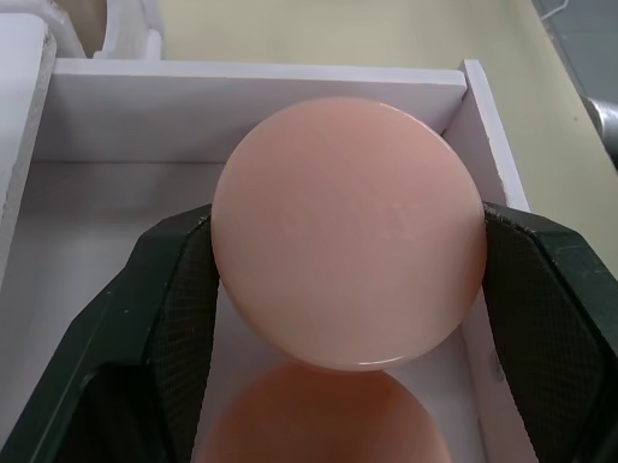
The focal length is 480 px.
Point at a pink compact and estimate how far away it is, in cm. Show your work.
Position in the image: (349, 218)
Edge pixels: (212, 233), (483, 233)
Span in pixels = 483 − 212 = 271 px
True span ≈ 5.3 cm
Depth = focal length × true span / span in pixels = 480 × 5.3 / 271 = 9.4 cm
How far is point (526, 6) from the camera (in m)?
0.315
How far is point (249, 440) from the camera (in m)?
0.089
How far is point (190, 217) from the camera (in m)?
0.093
